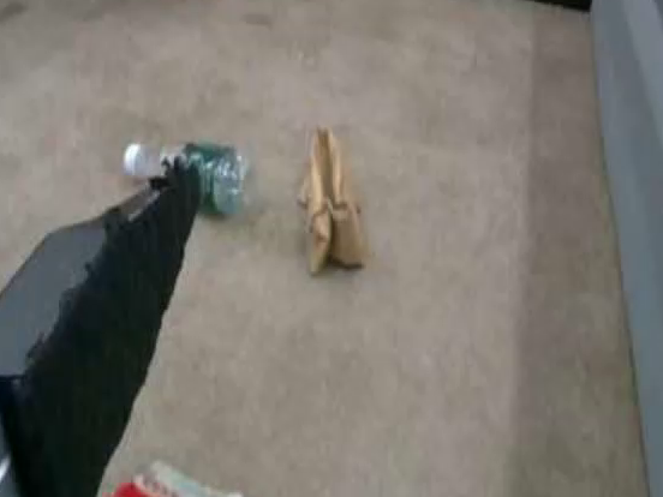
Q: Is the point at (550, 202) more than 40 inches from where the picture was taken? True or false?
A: false
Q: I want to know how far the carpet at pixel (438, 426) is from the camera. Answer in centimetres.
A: ~55.7 centimetres
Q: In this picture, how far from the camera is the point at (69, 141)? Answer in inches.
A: ~33.6 inches
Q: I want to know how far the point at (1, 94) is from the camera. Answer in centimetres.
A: ~93.0 centimetres
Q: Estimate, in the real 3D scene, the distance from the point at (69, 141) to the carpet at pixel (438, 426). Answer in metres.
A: ~0.606 metres
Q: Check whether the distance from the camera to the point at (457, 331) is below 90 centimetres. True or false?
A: true
